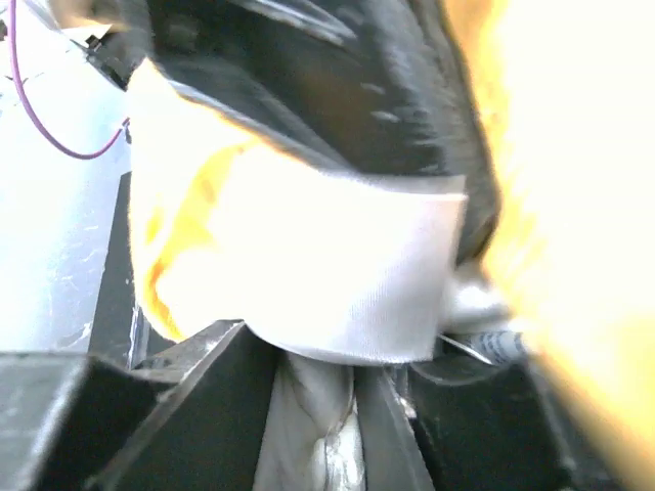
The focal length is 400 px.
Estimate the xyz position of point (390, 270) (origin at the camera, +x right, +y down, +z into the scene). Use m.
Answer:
(0.011, 0.005, 0.074)

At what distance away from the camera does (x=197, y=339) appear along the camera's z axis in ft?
0.30

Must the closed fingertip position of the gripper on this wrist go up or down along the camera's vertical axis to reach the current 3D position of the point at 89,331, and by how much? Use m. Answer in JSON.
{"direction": "down", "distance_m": 0.083}

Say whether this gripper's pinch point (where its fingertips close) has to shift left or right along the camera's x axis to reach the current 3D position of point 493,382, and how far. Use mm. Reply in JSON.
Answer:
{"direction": "right", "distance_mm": 19}

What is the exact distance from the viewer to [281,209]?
7.7cm

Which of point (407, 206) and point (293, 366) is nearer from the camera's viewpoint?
point (407, 206)

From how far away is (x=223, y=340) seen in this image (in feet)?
0.29

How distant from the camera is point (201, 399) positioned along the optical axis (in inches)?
2.20

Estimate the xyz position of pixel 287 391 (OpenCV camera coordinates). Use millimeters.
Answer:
(-12, 43, 116)

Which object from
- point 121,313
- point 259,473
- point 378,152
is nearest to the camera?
point 378,152

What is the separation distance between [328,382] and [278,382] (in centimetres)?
1.5

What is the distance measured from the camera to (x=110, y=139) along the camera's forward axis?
58.4 cm

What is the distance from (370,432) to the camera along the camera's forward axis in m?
0.11

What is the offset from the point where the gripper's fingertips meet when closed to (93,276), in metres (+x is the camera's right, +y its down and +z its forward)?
(-0.287, 0.022, 0.340)

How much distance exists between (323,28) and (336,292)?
0.05 metres

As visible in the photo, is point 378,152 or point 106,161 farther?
point 106,161

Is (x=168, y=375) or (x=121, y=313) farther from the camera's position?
(x=121, y=313)

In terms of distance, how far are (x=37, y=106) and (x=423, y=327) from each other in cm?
88.3

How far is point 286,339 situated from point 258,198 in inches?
1.23

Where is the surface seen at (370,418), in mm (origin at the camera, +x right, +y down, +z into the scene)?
(11, 47, 106)

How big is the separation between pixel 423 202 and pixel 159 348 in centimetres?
41.0

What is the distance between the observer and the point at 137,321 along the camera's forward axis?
0.43 m

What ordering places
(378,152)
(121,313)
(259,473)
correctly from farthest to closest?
(121,313) > (259,473) > (378,152)

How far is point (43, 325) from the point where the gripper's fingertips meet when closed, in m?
0.49

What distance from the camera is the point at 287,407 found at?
0.378 ft

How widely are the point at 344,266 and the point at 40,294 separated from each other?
1.896 feet

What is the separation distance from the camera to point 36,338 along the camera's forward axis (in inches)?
19.06
